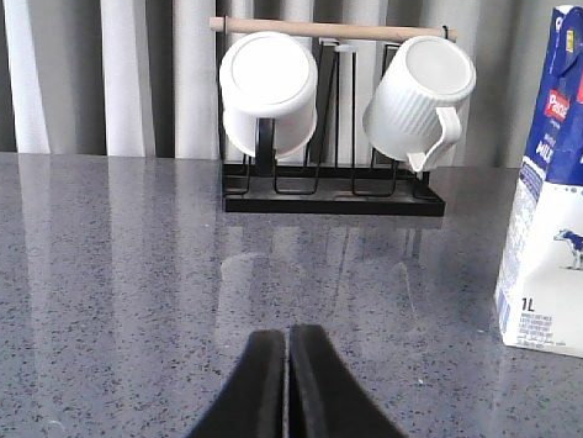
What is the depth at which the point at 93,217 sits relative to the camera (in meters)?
0.552

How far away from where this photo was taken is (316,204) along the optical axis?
59.2 cm

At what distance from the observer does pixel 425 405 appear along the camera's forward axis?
0.322 m

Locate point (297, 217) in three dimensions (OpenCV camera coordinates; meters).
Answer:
(0.006, -0.001, 0.578)

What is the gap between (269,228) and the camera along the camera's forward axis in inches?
21.55

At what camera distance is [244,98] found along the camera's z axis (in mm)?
515

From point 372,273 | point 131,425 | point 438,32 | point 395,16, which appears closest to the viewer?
point 131,425

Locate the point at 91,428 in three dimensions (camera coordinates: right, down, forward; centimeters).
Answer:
(-9.6, 10.1, 29.4)

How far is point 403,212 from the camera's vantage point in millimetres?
602

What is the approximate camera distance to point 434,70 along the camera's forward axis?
533 mm

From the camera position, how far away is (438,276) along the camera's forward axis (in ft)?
1.544

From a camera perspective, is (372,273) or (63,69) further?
(63,69)

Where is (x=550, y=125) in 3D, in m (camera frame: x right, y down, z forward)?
(0.153, -0.055, 0.357)

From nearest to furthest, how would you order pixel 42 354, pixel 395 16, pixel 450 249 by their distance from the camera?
pixel 42 354, pixel 450 249, pixel 395 16

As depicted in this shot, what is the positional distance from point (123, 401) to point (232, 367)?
0.204 ft

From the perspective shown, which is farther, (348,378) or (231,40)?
(231,40)

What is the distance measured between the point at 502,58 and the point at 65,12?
0.549 m

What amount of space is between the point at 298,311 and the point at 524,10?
56.9 centimetres

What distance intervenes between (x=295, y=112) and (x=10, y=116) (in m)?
0.435

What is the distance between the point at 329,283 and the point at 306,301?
0.121ft

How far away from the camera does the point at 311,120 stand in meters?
0.564

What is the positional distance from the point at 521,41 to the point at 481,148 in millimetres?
148
